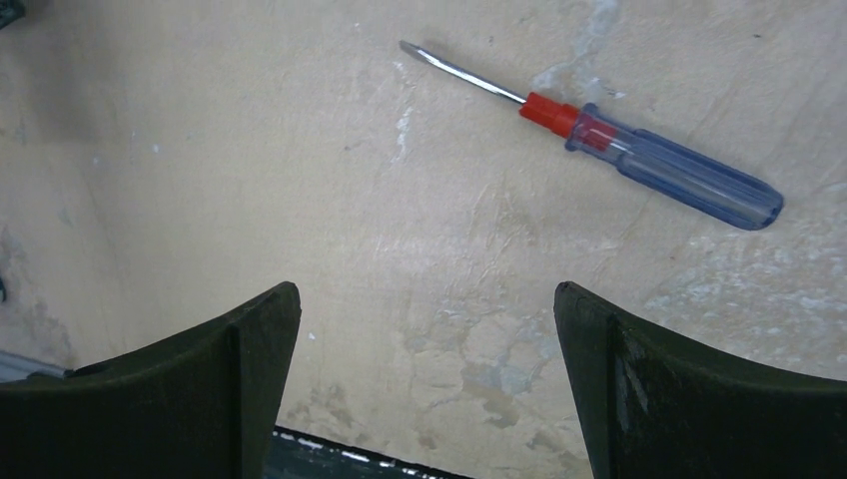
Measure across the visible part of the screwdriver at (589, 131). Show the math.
Physical size ≈ 16.5 cm
Opposite edges: (400, 44), (777, 217)
Size in the image = √((777 − 400)² + (217 − 44)²) = 415 px
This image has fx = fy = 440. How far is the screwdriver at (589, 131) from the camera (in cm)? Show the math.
Distance from the camera = focal length × physical size ÷ size in the image = 440 × 16.5 ÷ 415 = 17.5 cm
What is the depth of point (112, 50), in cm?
27.3
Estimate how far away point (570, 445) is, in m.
0.251
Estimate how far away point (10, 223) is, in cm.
40.4
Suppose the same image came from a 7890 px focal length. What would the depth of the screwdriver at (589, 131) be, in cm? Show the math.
Distance from the camera = focal length × physical size ÷ size in the image = 7890 × 16.5 ÷ 415 = 313.7 cm
